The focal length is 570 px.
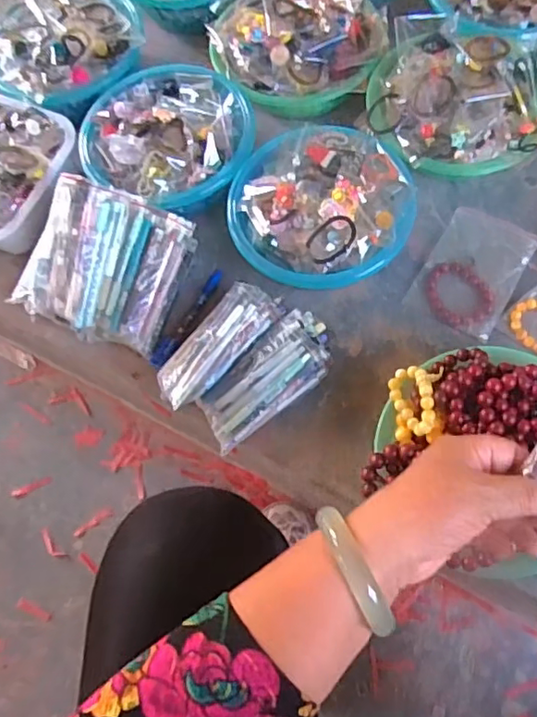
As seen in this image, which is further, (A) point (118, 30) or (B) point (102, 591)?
(A) point (118, 30)

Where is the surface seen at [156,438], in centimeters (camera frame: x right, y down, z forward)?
(-16.6, 12.5, 90.5)

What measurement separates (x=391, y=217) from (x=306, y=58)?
27.1 centimetres

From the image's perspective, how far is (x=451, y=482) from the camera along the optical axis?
0.964 feet

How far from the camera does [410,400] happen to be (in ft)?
1.908

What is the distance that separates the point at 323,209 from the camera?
0.685 metres

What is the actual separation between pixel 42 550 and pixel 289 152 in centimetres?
64.8

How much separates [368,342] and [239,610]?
1.490ft

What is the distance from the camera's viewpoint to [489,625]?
71.5cm

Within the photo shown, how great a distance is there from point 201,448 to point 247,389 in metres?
0.264

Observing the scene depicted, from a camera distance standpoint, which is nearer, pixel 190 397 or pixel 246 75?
pixel 190 397

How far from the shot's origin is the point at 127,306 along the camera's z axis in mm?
701

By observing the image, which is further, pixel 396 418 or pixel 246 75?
pixel 246 75

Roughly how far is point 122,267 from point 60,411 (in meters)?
0.342

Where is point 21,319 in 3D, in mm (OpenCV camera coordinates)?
(-308, -46, 785)

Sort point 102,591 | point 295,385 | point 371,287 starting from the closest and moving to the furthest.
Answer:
point 102,591 < point 295,385 < point 371,287

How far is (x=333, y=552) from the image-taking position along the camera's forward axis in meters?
0.292

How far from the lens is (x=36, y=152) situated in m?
0.806

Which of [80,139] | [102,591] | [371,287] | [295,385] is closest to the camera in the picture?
[102,591]

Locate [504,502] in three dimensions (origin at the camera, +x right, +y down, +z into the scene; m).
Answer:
(0.129, 0.079, 0.295)

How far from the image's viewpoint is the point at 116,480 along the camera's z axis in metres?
0.884

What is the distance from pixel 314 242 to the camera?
0.675 metres

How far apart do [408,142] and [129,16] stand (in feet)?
1.451
